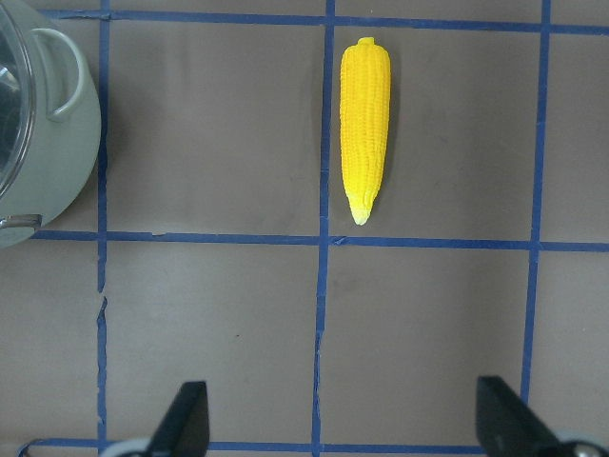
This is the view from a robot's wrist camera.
Would a sideways shift to the camera's right take the gripper toward or away from the lid?
[1] away from
[2] toward
Answer: [1] away from
Approaching the corn to sweep it apart from the lid: come at it from the right or left, in camera terms?
[1] right
[2] left
Answer: [2] left
If a vertical line through the gripper splits the frame and I delete the piece holding the corn, is it the right or left piece that gets deleted?
[1] right
[2] left
Answer: [1] right
